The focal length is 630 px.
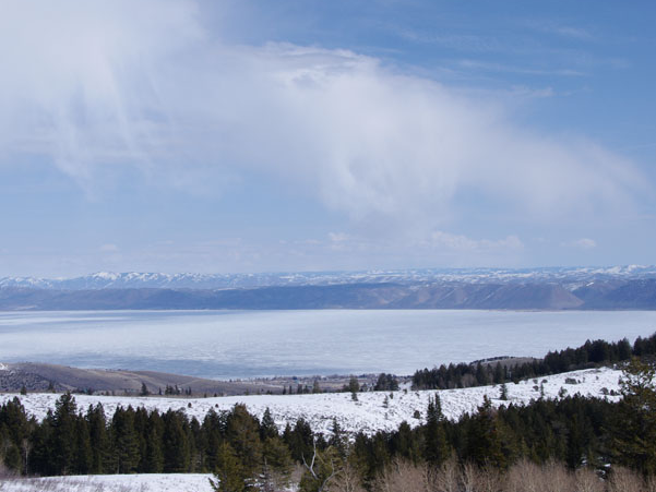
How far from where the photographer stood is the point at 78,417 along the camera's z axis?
68476 millimetres

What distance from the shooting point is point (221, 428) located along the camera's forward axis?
7837cm

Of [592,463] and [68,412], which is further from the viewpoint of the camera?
[68,412]

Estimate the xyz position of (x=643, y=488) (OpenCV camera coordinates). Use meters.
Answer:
(16.74, 12.86, 33.18)

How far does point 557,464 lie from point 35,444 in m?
50.1

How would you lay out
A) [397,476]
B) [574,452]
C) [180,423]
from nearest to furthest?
[397,476] → [574,452] → [180,423]

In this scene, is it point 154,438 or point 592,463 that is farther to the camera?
point 154,438

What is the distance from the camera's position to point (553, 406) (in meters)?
75.0

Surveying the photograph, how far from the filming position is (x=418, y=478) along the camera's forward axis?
1581 inches

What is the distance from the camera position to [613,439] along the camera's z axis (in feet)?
118

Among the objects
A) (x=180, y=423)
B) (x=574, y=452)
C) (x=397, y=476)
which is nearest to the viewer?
(x=397, y=476)

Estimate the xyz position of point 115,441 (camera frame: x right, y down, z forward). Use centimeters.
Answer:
(-2141, 1970, 6352)

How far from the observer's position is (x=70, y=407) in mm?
66904

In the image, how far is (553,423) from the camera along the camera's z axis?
67.7 m

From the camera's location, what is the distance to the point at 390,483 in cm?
4242

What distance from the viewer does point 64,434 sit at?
60.8 m

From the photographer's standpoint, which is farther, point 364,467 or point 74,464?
point 74,464

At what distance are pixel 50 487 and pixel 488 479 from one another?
25975 millimetres

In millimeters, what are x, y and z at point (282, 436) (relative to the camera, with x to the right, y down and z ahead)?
(-4803, 20148, 66265)

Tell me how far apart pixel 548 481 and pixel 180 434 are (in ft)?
130

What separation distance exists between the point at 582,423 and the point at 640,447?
34.6m

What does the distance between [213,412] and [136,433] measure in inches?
571

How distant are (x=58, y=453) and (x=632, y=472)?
50837 mm
